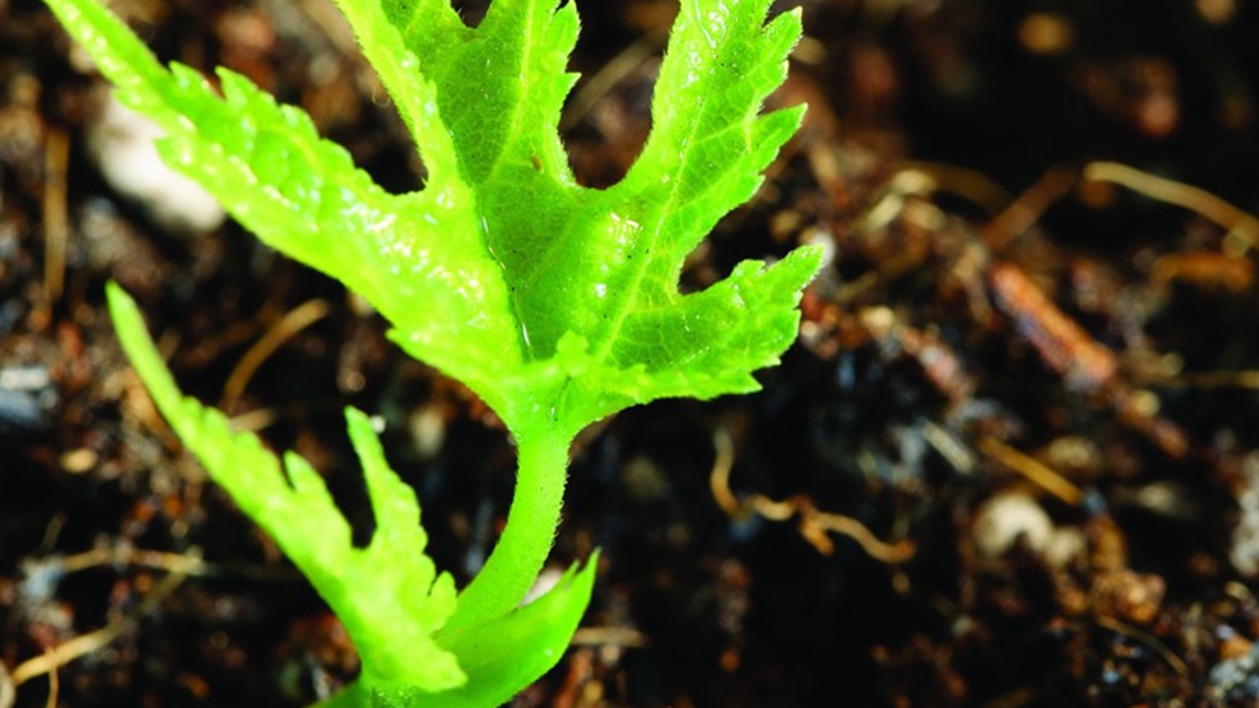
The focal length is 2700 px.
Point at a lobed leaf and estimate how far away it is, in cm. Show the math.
Position in the image: (317, 526)
Edge pixels: (108, 294), (464, 682)
Span in the image = √((464 - 108)² + (682 - 294)²) = 527 px
Real span ≈ 1.5 cm
Distance from the camera = focal length · real span / span in the image = 2700 · 1.5 / 527 = 7.7 cm
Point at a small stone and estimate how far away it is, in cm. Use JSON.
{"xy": [150, 173], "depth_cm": 9.9}
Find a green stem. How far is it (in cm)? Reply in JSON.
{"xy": [520, 532], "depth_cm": 8.0}
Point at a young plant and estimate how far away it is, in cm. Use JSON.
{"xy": [470, 220], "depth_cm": 8.0}
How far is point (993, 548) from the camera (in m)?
0.095
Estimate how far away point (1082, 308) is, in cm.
10.2
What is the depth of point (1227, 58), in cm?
11.4
